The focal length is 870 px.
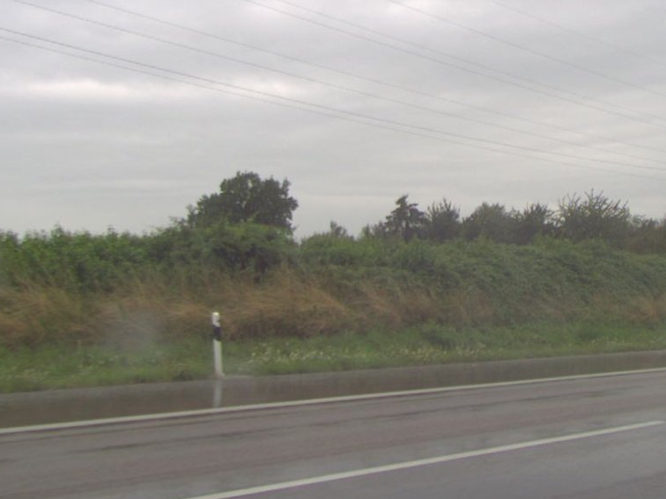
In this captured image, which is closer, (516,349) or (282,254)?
(516,349)

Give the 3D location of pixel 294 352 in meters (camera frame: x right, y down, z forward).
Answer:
(-0.70, 1.87, 16.45)

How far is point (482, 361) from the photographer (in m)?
18.6

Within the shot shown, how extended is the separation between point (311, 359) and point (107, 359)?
3657 millimetres

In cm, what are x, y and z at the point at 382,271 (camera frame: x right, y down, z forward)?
(138, 60, 2348)

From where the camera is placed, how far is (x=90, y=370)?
14967 millimetres

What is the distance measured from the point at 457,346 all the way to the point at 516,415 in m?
11.3

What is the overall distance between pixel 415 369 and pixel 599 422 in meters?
8.73

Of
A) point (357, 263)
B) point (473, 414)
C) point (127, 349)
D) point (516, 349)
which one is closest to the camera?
point (473, 414)

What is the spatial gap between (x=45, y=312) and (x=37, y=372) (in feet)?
11.4

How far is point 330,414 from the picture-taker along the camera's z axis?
9852 mm

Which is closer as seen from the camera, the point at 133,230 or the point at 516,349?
the point at 516,349

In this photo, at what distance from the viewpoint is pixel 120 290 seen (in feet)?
60.8

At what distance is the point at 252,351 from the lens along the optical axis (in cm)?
1797

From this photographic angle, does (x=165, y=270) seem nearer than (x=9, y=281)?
No

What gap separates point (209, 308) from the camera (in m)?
18.5

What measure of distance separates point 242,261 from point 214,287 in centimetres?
157

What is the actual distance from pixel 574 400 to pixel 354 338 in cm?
933

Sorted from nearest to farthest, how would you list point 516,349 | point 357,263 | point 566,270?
point 516,349 < point 357,263 < point 566,270

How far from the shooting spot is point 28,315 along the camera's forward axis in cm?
1639

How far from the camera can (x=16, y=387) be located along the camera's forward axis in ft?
42.3

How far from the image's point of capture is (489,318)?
2316cm

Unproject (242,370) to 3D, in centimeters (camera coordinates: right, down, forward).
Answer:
(-159, 207, 1548)
